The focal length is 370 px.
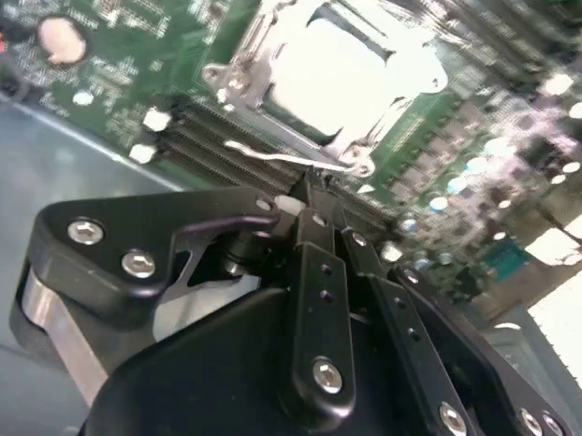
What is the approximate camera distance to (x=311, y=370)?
0.203ft

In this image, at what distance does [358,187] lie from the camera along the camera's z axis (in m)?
0.212

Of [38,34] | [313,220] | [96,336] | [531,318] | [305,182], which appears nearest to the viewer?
[96,336]

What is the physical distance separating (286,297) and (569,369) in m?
0.172

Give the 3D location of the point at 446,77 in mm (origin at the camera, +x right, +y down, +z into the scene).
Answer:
(75, -68, 178)

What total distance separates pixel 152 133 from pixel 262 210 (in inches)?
4.07

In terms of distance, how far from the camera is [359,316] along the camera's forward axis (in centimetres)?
9.4

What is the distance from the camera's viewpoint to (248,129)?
0.638 feet

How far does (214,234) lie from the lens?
0.312 ft

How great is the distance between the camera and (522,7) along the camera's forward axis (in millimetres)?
160

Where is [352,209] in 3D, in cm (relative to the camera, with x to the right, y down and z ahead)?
(3.6, -0.5, 21.9)

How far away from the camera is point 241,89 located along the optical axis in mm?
180

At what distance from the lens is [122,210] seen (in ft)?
0.260

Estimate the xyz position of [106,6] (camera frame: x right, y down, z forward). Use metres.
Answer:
(-0.084, -0.097, 0.166)

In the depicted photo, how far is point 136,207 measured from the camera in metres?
0.083

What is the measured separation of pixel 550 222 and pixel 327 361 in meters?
0.185

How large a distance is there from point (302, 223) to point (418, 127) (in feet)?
0.361

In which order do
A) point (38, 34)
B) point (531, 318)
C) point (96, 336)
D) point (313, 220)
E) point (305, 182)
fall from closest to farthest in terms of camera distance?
point (96, 336) → point (313, 220) → point (305, 182) → point (38, 34) → point (531, 318)

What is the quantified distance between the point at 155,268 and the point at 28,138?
152 mm

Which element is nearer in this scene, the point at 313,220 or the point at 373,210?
the point at 313,220

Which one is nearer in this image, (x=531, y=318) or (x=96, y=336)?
(x=96, y=336)

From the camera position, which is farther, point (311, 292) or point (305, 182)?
point (305, 182)

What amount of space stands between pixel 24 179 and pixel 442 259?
231 millimetres
